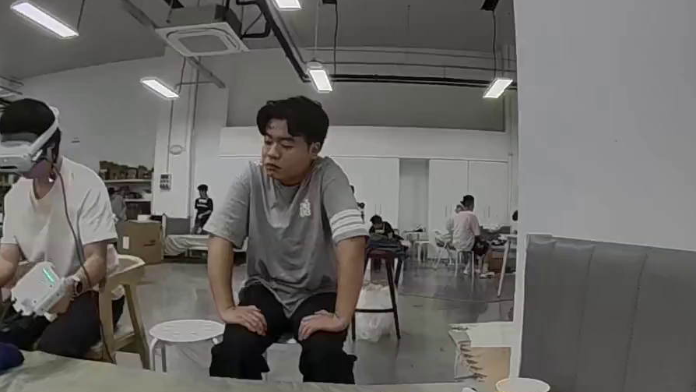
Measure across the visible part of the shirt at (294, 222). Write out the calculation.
True span ≈ 51.2 cm
Edge pixels: (249, 282), (338, 166)
Span in pixels = √((338 − 249)² + (282 − 166)²) = 146 px
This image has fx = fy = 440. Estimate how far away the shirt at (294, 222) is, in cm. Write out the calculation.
Distance from the camera = focal length × true span ÷ span in pixels = 440 × 51.2 ÷ 146 = 154.3 cm
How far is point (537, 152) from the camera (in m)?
1.282
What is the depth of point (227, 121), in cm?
811.7
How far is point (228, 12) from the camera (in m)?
5.043
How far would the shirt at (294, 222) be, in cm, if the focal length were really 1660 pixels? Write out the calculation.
Distance from the camera = focal length × true span ÷ span in pixels = 1660 × 51.2 ÷ 146 = 582.1 cm
